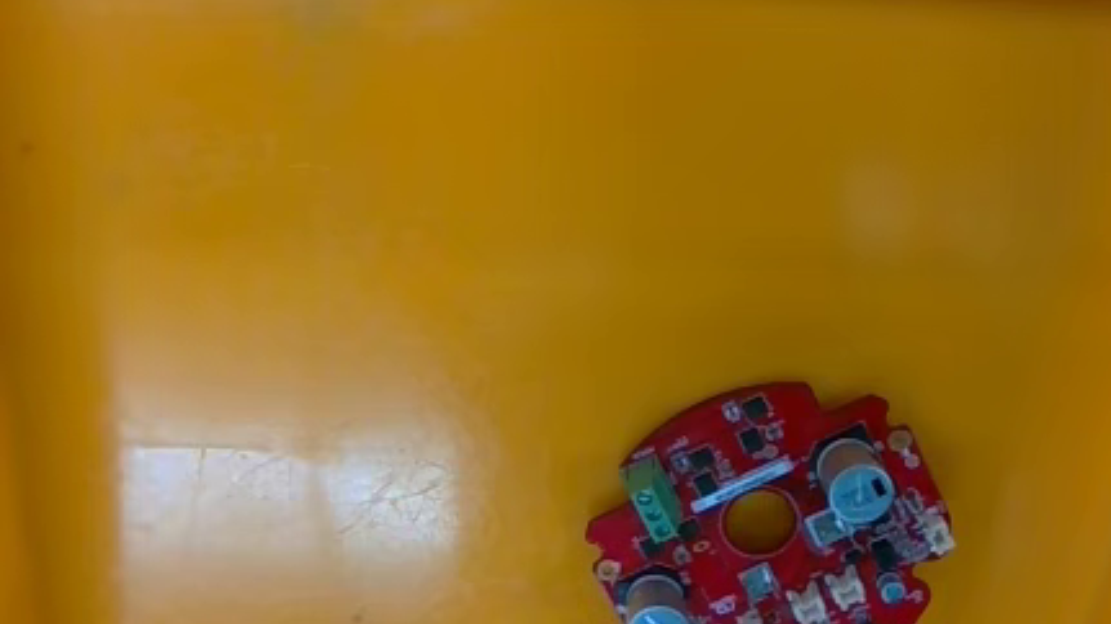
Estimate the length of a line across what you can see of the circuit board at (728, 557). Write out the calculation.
Actual size ≈ 8.8 cm
Endpoints: (620, 612), (925, 460)
Apparent size = √((925 - 620)² + (612 - 460)²) = 341 px
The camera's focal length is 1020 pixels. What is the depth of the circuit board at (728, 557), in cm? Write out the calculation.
Depth = focal length × actual size / apparent size = 1020 × 8.8 / 341 = 26.3 cm
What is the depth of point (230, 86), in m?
0.223
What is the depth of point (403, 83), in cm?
22.5
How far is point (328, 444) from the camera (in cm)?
25.7
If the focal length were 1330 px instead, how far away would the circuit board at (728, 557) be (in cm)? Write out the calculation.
Depth = focal length × actual size / apparent size = 1330 × 8.8 / 341 = 34.3 cm
